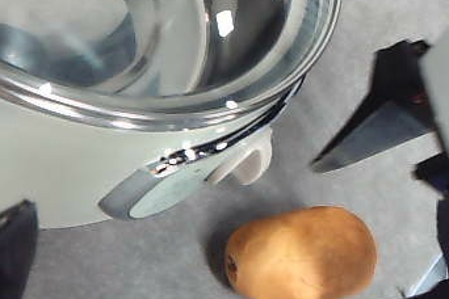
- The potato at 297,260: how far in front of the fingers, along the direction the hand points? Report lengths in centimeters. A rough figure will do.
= 16
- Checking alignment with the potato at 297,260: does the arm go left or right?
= right
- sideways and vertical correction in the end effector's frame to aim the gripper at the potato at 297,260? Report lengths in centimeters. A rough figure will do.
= 3 right; 13 down
